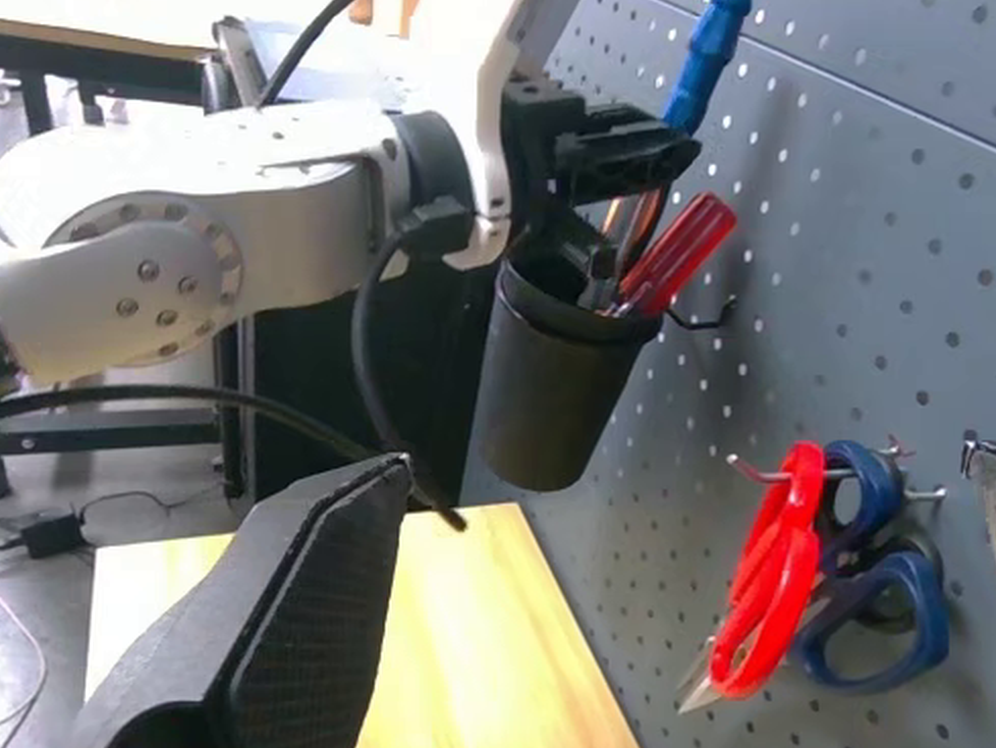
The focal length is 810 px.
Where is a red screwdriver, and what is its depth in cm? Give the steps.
Pixel: (673, 253)
Opposite edges: (630, 310), (723, 202)
Size in pixels = √((723 − 630)² + (310 − 202)²) = 143 px
True size ≈ 6.4 cm
Distance from the camera = focal length × true size / size in pixels = 810 × 6.4 / 143 = 36.3 cm
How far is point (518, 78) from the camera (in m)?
0.282
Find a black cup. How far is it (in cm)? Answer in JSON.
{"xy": [552, 386], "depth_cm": 37.7}
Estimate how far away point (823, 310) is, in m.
0.322
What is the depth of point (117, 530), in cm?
153.2
